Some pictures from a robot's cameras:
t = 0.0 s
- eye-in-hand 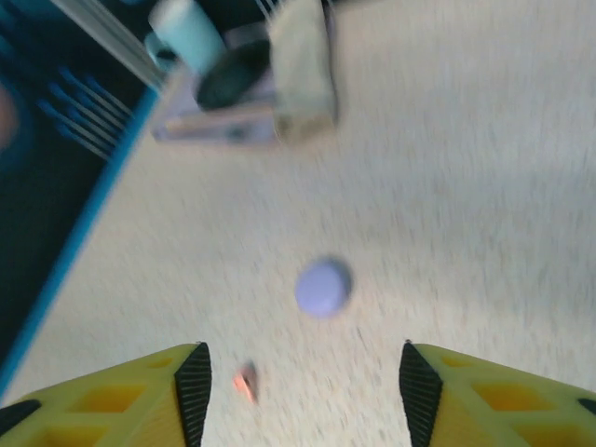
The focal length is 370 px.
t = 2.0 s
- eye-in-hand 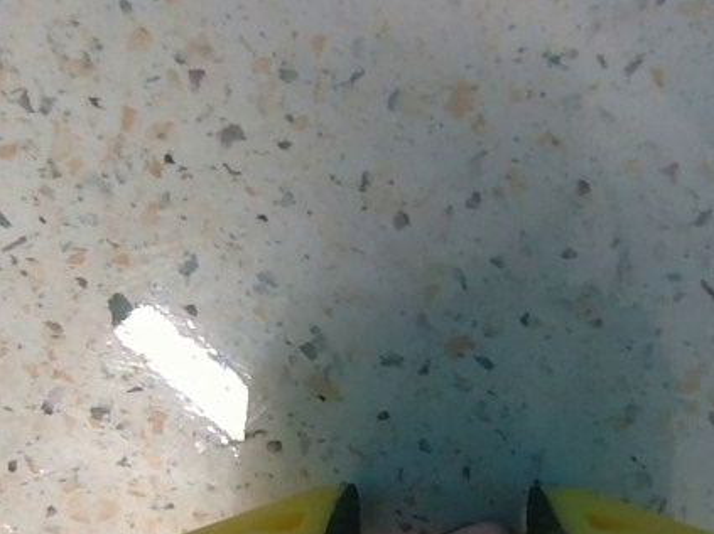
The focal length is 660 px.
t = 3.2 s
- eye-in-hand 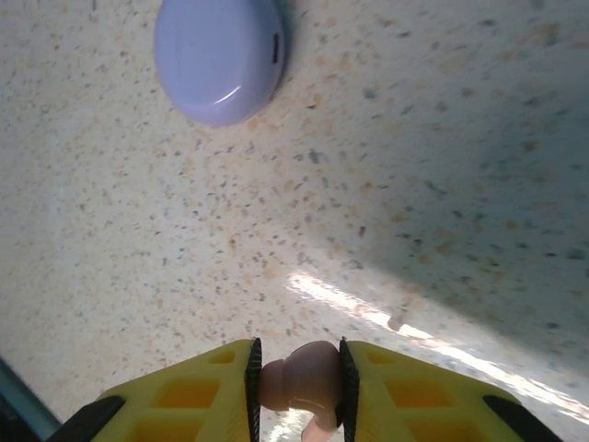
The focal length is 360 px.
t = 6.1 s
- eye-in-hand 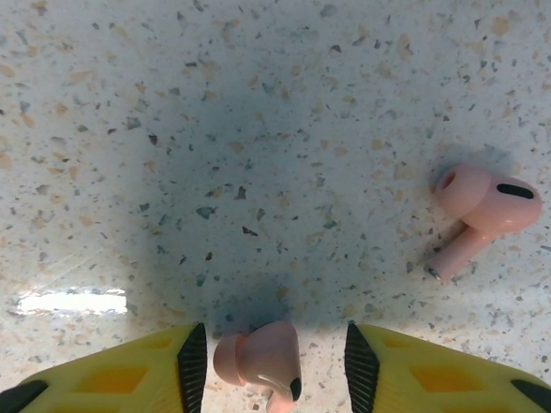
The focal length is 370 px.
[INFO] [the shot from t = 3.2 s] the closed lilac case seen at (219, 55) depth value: 11 cm.
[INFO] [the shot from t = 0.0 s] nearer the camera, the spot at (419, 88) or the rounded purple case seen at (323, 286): The rounded purple case seen at (323, 286).
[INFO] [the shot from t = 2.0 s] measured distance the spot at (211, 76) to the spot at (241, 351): 4 cm.
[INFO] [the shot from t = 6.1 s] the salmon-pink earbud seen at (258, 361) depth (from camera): 9 cm.
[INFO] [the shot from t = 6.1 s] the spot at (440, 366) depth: 7 cm.
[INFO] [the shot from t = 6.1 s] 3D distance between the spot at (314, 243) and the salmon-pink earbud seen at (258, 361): 3 cm.
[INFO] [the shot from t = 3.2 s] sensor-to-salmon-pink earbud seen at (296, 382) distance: 9 cm.
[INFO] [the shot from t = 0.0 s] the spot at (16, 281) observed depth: 60 cm.
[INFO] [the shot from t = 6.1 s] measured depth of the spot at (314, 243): 10 cm.
